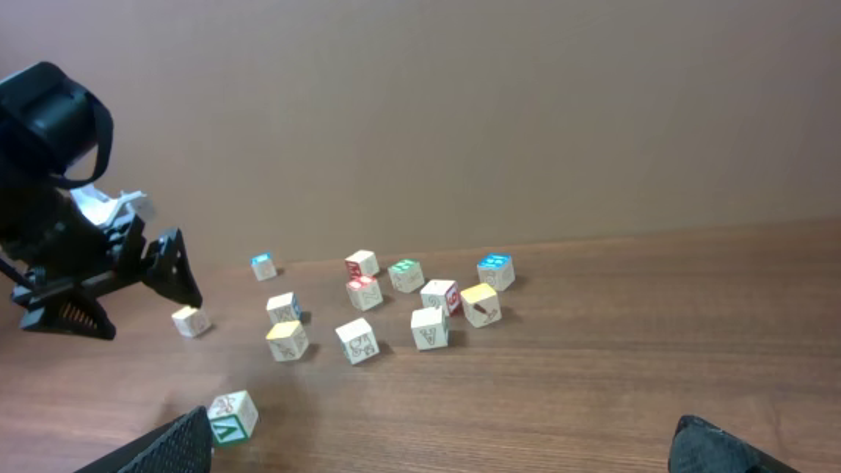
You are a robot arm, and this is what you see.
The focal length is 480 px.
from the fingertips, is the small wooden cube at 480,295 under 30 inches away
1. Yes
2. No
1
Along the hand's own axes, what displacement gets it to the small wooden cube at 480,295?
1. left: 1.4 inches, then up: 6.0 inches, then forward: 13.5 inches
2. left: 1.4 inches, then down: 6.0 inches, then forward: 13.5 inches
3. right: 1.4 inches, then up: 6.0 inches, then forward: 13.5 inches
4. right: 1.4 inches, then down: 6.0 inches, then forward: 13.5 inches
4
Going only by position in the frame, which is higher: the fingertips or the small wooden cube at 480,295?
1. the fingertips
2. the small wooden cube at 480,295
2
